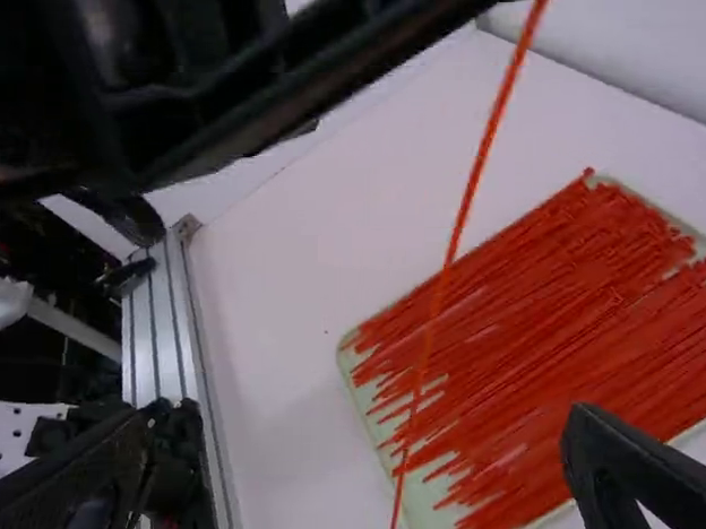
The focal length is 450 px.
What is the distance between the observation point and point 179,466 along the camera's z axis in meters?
0.447

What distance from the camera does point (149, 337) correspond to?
2.133 ft

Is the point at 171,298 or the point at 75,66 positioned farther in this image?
the point at 171,298

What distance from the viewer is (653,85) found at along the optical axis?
0.559 meters

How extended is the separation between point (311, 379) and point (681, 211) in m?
0.434

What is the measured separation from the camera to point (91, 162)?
7.0cm

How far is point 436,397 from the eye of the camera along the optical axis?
17.59 inches

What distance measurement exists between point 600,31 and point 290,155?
19.83 inches

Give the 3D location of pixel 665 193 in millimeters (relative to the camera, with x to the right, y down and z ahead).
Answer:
(330, -75, 465)

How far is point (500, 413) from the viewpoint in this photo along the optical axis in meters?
0.407

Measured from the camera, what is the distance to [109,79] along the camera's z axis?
0.063m

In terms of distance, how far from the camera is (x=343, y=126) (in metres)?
0.807

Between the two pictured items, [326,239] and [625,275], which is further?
[326,239]

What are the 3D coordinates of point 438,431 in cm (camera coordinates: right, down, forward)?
(8.2, 16.1, 42.5)

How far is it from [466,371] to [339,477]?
0.167m

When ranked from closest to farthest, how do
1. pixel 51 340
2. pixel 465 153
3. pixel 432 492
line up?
pixel 432 492 → pixel 465 153 → pixel 51 340

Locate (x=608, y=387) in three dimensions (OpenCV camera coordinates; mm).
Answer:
(219, 106, 377)

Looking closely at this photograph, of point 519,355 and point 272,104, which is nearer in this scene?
point 272,104

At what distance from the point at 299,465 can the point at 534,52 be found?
28.11 inches

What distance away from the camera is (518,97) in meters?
0.652

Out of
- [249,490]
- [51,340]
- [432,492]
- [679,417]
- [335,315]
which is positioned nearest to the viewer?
[679,417]

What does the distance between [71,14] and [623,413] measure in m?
0.428

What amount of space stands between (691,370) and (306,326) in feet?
1.324
